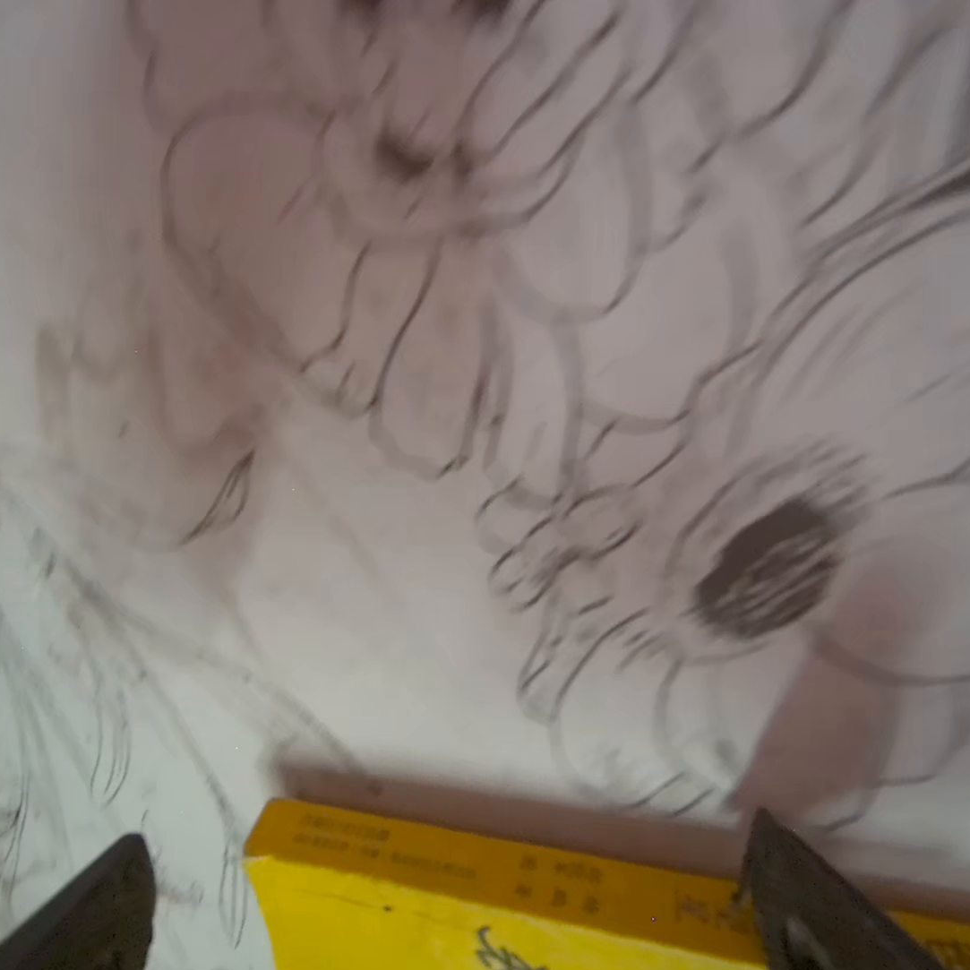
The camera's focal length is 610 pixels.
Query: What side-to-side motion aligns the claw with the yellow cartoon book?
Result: Right: 0.3 cm.
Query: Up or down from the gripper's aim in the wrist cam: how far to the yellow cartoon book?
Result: Down: 3.2 cm.
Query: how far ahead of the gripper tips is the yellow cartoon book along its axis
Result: Approx. 0.6 cm.
